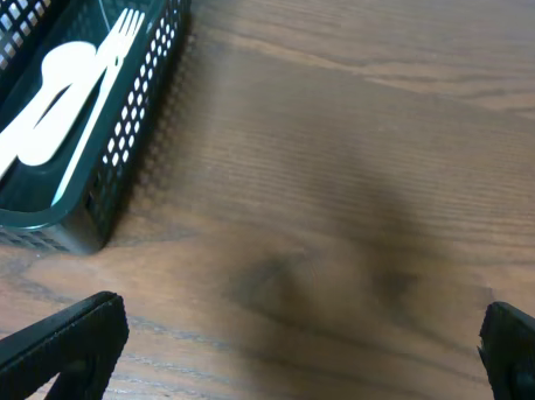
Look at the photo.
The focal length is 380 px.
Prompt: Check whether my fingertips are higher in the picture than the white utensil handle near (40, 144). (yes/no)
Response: No.

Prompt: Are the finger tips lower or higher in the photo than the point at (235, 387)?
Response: The finger tips are higher in the photo.

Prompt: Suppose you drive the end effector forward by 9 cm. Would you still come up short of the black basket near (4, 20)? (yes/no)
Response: yes

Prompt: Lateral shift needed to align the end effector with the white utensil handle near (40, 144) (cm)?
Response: Roughly 17.9 cm to the left.

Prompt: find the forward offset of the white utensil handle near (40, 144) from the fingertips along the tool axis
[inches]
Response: Close to 6.8 in.

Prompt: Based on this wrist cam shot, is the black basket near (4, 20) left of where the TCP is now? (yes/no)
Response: yes

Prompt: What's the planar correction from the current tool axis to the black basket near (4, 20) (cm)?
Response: The gripper should go 21.0 cm to the left and 6.9 cm up.

